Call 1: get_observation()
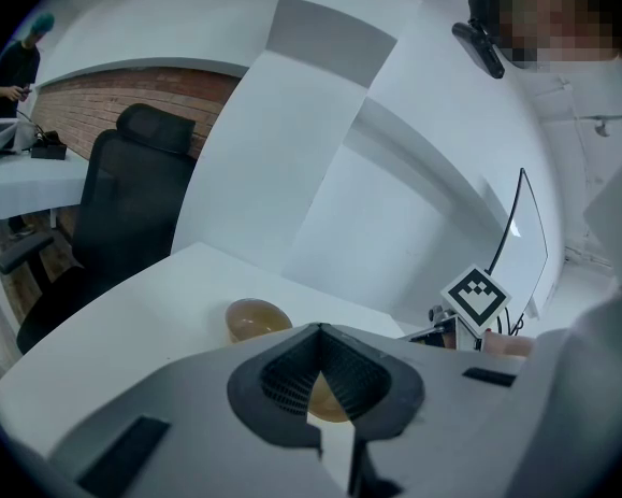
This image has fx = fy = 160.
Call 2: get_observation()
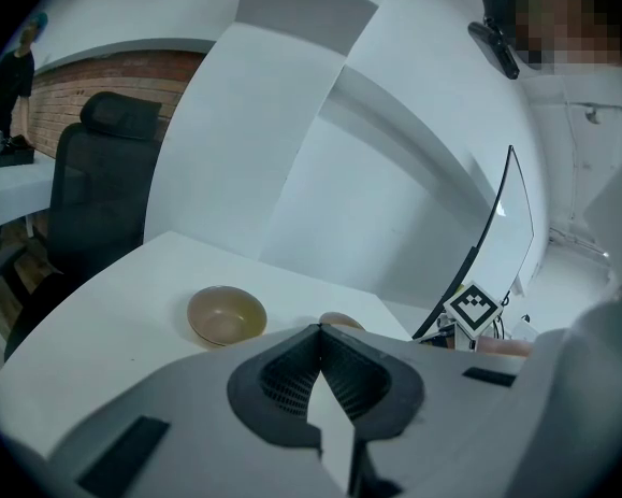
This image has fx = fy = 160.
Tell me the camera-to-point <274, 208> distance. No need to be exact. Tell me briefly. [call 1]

Maybe 0.48 meters.

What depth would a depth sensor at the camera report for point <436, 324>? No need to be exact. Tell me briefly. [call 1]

Depth: 0.14 meters.

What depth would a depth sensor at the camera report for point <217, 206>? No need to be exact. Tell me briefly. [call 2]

It's 0.42 meters away.

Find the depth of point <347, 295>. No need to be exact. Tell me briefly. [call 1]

I'd estimate 0.77 meters.

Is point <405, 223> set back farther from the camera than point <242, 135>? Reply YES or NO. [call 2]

YES

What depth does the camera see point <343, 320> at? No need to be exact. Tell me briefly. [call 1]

Around 0.45 meters.

